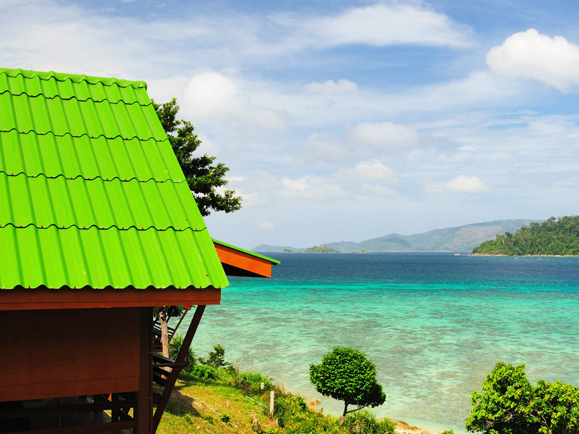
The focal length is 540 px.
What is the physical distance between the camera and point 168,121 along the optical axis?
22.9 metres

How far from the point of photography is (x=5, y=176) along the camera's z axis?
6.13m

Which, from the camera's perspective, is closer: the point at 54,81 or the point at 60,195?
the point at 60,195

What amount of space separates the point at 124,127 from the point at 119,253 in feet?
8.09

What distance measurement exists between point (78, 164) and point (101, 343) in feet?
7.18

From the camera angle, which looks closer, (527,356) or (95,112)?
(95,112)

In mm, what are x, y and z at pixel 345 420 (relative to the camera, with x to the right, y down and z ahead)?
(2837, 10255, 27144)

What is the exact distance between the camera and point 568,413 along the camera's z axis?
54.2ft

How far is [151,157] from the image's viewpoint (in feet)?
23.3

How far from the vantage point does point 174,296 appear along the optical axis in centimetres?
562

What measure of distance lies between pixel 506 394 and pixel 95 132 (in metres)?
15.4

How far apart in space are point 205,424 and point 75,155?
14169 millimetres

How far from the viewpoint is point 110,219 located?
6034mm

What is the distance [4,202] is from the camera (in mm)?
5801

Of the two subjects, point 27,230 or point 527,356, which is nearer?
point 27,230

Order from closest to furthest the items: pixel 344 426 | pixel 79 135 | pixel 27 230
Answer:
1. pixel 27 230
2. pixel 79 135
3. pixel 344 426

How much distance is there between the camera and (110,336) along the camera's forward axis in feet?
21.0

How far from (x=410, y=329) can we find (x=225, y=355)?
26711 mm

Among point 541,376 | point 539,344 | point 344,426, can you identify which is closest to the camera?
point 344,426

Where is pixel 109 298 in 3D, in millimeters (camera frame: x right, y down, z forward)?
(-1808, 819, 5413)

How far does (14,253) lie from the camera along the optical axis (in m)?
5.32

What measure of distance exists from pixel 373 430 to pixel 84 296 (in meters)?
23.5

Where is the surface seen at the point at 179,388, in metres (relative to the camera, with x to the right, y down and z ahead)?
(-4.61, 7.19, 22.66)
